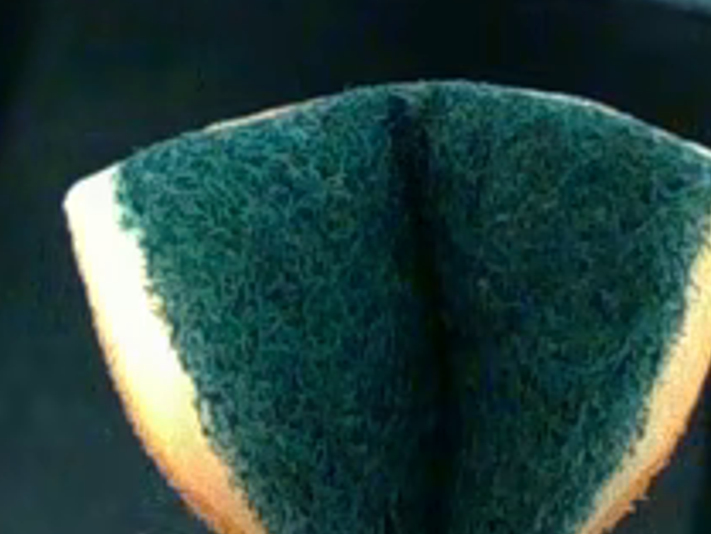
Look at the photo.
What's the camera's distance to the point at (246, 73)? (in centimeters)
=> 25.5 centimeters
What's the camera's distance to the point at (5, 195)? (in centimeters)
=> 25.0 centimeters
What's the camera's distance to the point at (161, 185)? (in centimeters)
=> 9.2 centimeters
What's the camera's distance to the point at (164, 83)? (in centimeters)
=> 25.5 centimeters
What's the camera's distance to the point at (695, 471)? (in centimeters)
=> 24.1 centimeters
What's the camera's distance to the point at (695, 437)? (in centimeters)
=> 24.3 centimeters
